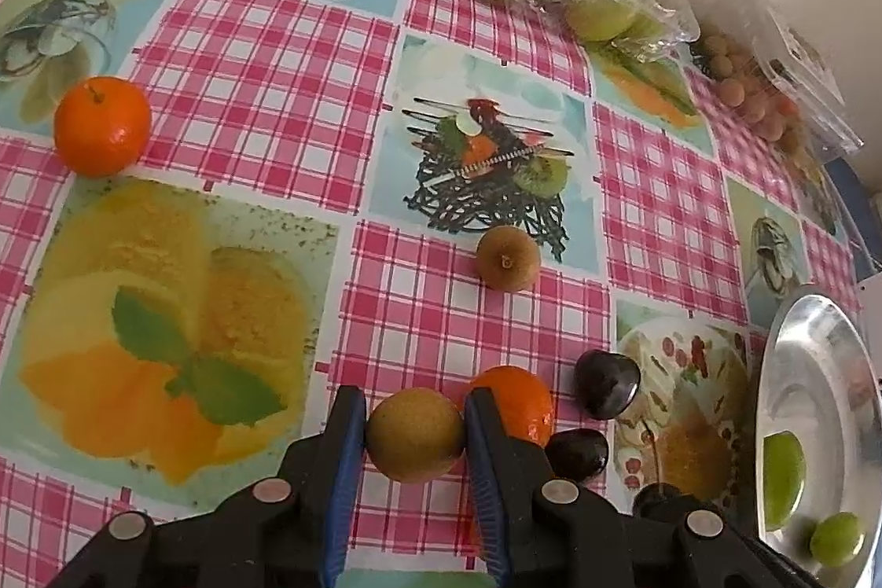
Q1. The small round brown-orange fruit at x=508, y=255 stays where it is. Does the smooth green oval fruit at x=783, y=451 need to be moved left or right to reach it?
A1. left

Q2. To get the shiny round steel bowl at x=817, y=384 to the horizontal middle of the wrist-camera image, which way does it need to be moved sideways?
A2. left

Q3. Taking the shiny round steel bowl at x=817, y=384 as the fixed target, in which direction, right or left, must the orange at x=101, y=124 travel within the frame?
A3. right

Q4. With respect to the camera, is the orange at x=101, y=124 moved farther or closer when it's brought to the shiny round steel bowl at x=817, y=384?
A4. farther

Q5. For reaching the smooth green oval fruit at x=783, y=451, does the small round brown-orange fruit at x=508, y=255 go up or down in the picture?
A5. down

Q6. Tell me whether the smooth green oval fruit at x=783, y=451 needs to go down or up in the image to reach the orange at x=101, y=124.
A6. up

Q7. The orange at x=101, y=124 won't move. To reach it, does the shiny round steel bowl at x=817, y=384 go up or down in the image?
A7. up

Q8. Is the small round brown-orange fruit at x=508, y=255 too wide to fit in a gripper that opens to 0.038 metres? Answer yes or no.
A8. No

